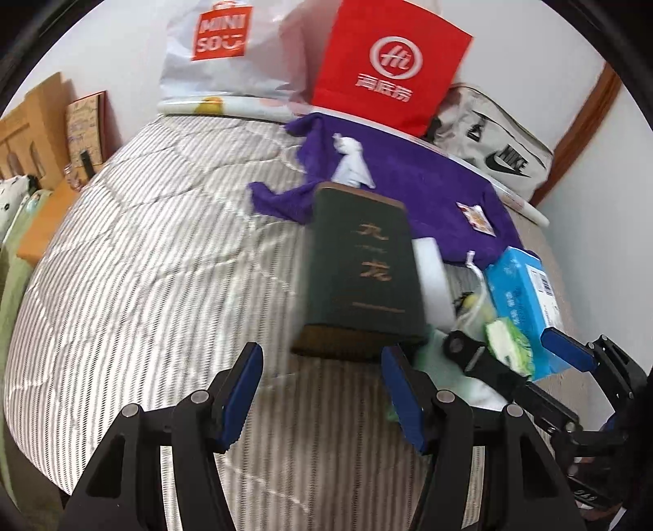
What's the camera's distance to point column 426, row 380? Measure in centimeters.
Close to 8.4 cm.
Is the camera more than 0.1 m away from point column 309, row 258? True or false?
True.
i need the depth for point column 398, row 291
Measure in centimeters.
It's 14.6 cm away.
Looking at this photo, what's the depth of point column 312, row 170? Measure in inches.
9.0 in from the camera.
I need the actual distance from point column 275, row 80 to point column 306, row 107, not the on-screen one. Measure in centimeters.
Best guess: 7.2 cm.
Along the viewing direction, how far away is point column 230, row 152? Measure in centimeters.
Maybe 27.1 cm.
